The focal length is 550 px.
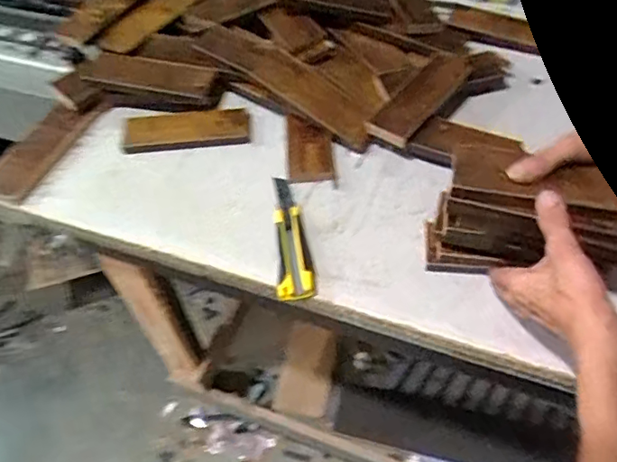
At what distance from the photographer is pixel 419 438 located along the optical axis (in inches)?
49.89

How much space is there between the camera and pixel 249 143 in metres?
0.761

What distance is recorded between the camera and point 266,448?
1272 millimetres

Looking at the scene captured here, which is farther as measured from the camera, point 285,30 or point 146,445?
point 146,445

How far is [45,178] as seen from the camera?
0.743m

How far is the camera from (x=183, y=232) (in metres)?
0.677

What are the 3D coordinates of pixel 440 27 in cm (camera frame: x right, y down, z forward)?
(21.4, -32.9, 88.4)

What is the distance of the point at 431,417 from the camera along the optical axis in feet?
4.240

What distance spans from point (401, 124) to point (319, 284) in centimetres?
24.6

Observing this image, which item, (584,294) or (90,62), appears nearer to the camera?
(584,294)

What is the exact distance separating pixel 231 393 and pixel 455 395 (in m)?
0.533

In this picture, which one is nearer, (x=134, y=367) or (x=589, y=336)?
(x=589, y=336)

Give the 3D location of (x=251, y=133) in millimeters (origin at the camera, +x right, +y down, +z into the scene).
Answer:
(-81, -137, 771)

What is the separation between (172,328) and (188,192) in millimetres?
410

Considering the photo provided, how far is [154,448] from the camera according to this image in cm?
129.5

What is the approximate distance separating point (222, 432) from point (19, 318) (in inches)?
26.91

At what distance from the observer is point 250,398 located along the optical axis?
52.54 inches

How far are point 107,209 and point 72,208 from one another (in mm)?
45

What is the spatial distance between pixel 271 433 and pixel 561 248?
3.271ft

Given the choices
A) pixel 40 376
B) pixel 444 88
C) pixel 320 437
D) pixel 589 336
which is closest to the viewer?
pixel 589 336

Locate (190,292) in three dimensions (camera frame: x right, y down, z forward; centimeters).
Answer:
(-22.2, 11.6, 102.9)

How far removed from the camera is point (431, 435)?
1.267 meters

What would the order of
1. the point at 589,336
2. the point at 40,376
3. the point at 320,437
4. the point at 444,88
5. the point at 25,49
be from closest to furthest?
1. the point at 589,336
2. the point at 444,88
3. the point at 25,49
4. the point at 320,437
5. the point at 40,376
